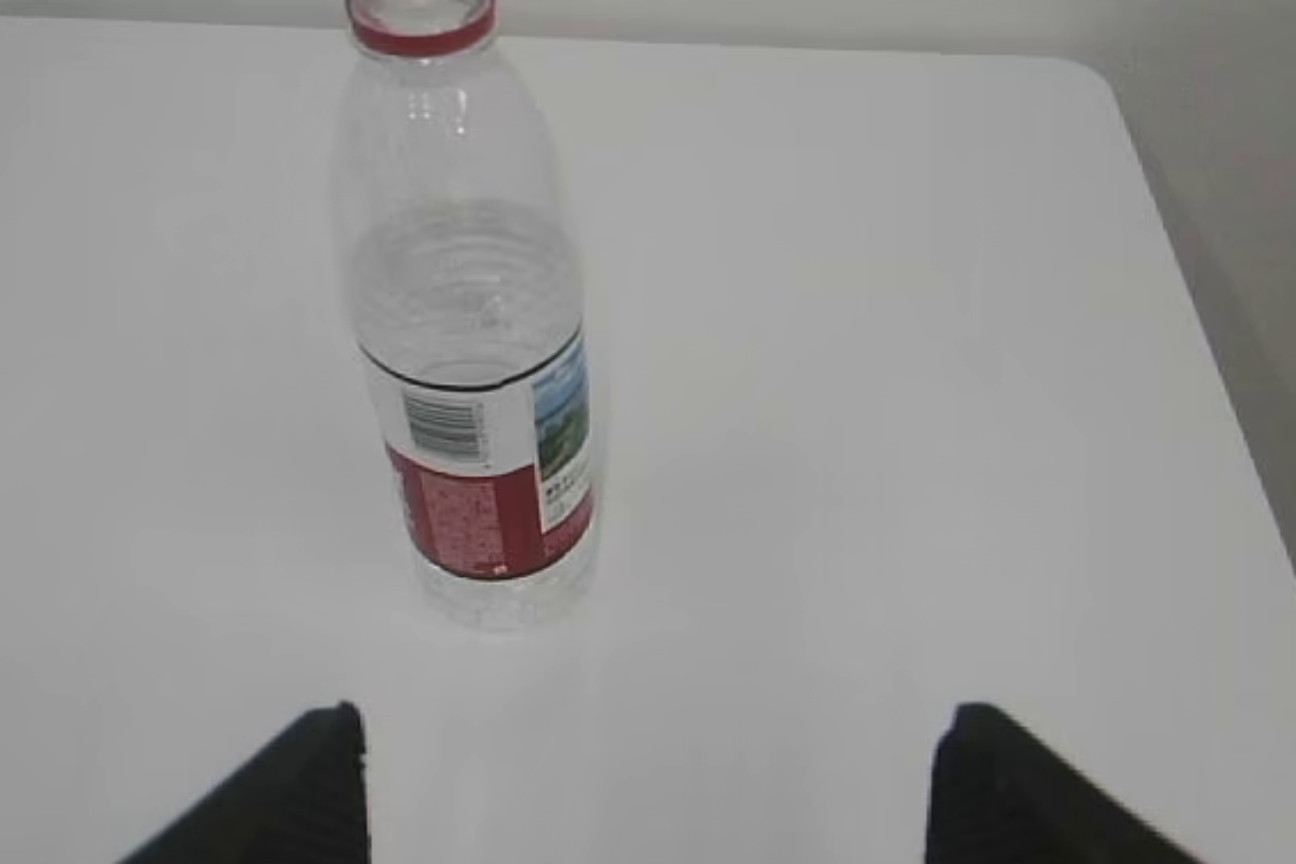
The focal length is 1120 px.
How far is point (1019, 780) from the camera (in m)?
0.096
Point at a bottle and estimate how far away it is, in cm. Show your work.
Position in the image: (459, 273)
Opposite edges: (354, 327), (580, 289)
Size in pixels = sqrt((580 - 354)**2 + (327 - 289)**2) = 229 px
Real size ~ 6.0 cm
Depth = focal length * real size / size in pixels = 1120 * 6.0 / 229 = 29.3 cm
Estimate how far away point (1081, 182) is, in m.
0.555
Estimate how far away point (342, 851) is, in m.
0.107
